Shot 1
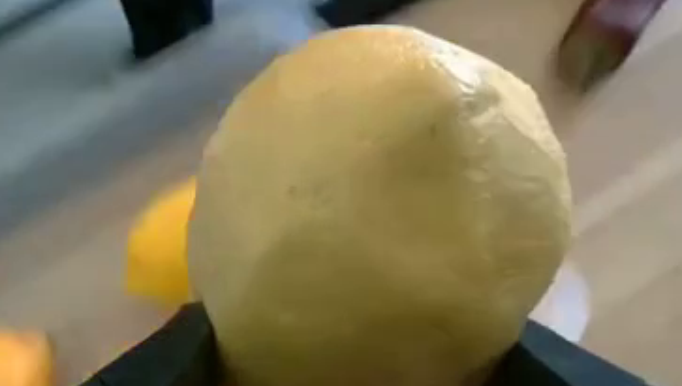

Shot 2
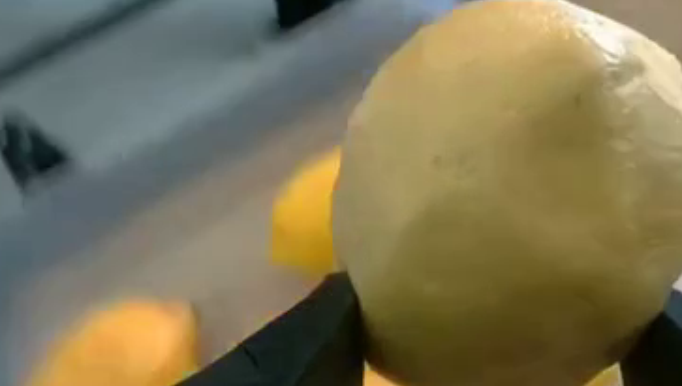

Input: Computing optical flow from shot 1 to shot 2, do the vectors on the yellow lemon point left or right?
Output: right
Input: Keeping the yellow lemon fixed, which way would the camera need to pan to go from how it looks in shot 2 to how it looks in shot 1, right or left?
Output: right
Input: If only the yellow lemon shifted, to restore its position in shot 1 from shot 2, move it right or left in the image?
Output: left
